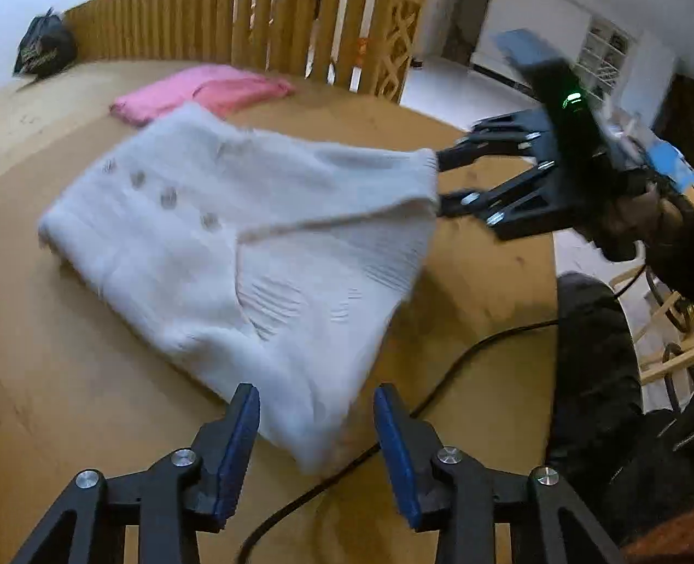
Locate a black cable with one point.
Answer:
[439,389]

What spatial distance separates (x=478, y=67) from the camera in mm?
3742

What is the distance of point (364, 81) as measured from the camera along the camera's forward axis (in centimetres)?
58.4

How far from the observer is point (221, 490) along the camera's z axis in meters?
0.064

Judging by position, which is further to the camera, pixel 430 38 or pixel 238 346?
pixel 430 38

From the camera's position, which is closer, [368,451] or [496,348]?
[368,451]

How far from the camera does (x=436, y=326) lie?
0.248 m

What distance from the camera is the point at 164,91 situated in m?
0.428

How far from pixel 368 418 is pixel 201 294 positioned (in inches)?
4.80

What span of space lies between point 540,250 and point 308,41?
588mm

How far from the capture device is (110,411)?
159 mm

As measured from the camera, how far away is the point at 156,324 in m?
0.165

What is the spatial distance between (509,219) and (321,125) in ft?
1.160

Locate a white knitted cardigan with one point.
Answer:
(240, 239)

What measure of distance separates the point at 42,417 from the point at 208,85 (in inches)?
20.34

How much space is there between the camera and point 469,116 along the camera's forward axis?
216.3 centimetres

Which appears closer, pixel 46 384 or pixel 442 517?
pixel 442 517

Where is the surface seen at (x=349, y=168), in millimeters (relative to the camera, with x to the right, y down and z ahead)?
(3, -81, 232)

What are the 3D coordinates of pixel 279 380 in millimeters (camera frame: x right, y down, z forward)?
(-31, 45, 150)

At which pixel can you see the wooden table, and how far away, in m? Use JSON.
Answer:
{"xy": [49, 371], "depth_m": 0.161}
